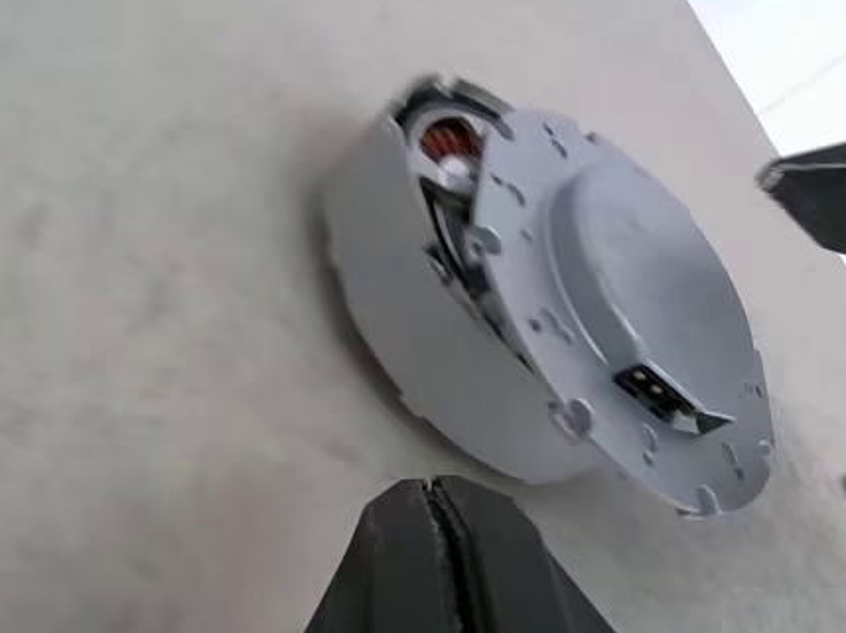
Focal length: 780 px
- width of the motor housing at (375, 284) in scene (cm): 11.9
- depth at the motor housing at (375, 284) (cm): 16.7
